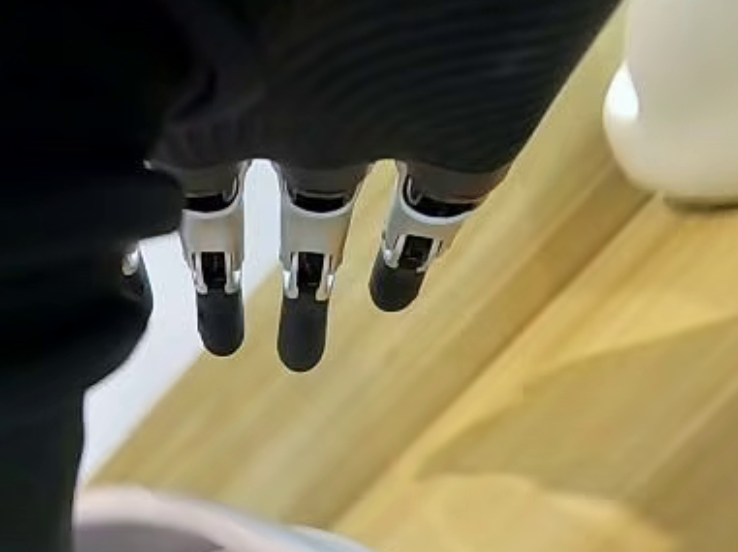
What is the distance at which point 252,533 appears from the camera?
10.9 cm

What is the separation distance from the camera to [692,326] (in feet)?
0.56

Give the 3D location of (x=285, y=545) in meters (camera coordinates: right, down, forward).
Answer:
(-0.017, 0.057, 0.118)

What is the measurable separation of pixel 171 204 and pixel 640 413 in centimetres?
13.8

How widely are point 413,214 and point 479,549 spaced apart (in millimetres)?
91

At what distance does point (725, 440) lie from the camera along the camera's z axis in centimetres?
13.8

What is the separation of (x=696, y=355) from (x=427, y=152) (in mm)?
109

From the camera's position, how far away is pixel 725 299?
0.561 ft

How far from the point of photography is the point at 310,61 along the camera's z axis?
0.07 m

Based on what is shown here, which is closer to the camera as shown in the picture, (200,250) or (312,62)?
(312,62)

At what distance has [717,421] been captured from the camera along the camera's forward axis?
143mm

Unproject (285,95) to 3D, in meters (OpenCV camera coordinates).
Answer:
(-0.010, -0.020, 0.070)

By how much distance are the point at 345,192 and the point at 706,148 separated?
0.403ft

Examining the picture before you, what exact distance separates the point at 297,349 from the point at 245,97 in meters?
0.10

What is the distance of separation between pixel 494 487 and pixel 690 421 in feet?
0.16

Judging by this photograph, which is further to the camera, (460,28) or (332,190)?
(332,190)

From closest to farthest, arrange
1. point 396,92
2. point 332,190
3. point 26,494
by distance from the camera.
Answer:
point 26,494 < point 396,92 < point 332,190

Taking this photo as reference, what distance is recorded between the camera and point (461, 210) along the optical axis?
122 millimetres

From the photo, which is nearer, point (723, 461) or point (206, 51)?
point (206, 51)

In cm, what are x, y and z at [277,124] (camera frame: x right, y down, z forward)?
(-1.1, -1.8, 7.5)

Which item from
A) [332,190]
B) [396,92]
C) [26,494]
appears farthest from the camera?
[332,190]

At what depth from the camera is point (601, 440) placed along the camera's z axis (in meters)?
0.16

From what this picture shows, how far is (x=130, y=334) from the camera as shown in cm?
5.9
